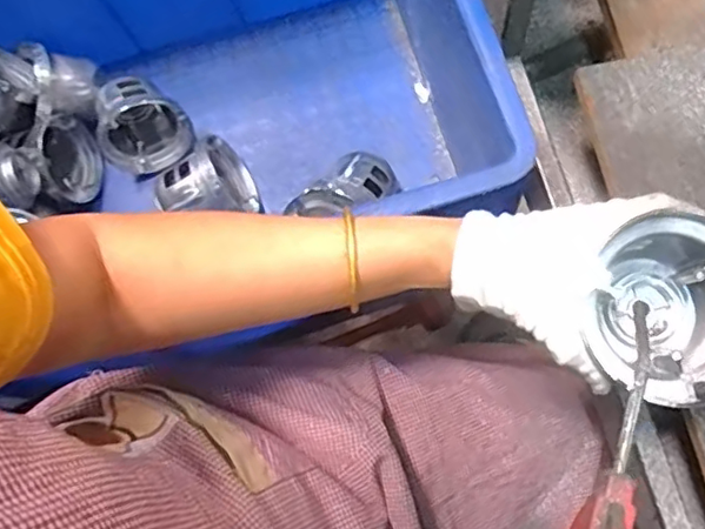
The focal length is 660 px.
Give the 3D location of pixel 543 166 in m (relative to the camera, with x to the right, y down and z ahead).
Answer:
(0.151, -0.078, 0.499)

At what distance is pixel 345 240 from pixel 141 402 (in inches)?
6.93

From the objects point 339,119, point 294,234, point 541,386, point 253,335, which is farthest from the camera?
point 339,119

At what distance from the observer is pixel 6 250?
11.46 inches

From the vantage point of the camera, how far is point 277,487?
0.410 metres

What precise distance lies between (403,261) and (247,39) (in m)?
0.533

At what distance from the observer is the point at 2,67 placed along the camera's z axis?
73.2 cm

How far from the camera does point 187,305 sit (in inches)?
14.12

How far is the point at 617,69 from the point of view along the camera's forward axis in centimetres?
44.4

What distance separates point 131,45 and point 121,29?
0.077 feet

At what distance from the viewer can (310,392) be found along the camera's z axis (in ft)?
1.609

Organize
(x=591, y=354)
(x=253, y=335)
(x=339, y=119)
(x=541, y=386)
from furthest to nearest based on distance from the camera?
(x=339, y=119) > (x=253, y=335) > (x=541, y=386) > (x=591, y=354)

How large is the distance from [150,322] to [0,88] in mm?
441

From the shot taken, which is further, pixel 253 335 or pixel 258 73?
pixel 258 73

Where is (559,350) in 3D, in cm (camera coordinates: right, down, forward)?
(10.7, 4.5, 33.0)

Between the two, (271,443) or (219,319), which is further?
(271,443)

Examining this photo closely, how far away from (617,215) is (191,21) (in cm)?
60.4

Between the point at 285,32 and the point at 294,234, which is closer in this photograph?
the point at 294,234

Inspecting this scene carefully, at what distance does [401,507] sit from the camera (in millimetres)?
470

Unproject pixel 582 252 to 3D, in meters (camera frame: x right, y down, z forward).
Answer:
(0.119, -0.006, 0.326)

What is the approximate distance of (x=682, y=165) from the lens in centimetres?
42.7

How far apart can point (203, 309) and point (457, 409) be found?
0.829 feet

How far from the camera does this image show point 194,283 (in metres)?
0.353
